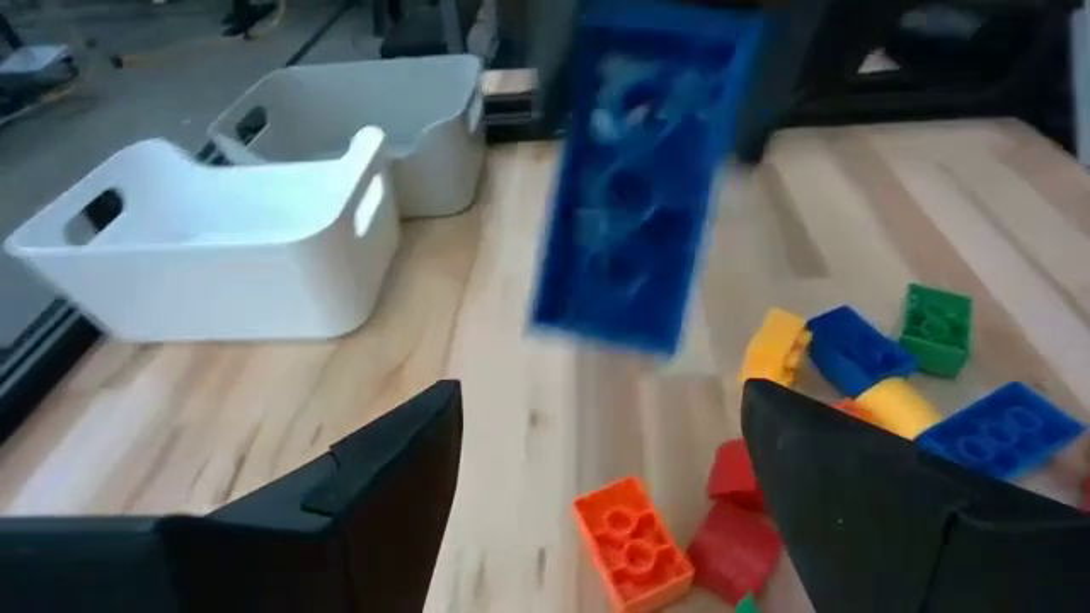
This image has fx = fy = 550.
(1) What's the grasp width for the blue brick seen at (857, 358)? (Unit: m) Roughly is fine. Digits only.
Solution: 0.05
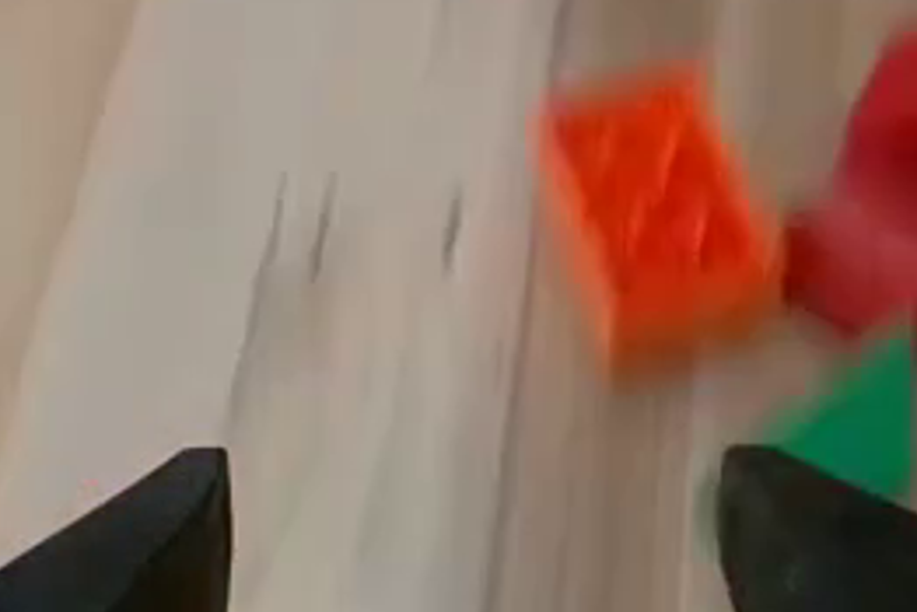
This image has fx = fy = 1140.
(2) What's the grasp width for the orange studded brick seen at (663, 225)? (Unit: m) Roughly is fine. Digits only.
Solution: 0.03
